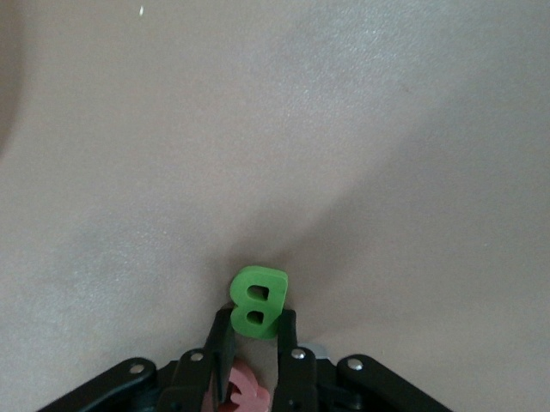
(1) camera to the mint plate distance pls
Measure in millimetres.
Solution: not visible
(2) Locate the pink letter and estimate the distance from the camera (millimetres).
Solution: (x=247, y=389), 151 mm
